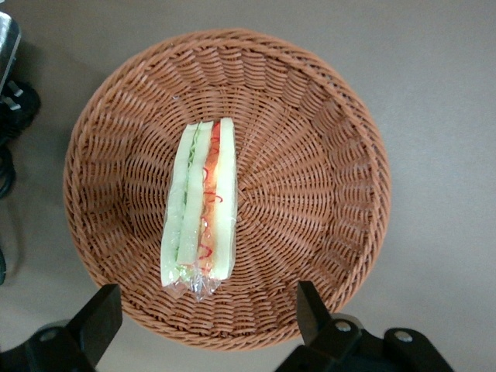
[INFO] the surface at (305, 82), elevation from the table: 4.6 cm
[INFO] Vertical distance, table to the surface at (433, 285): 0.0 cm
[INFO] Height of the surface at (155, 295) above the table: 3.6 cm
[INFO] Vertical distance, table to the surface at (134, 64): 5.3 cm
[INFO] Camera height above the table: 31.5 cm
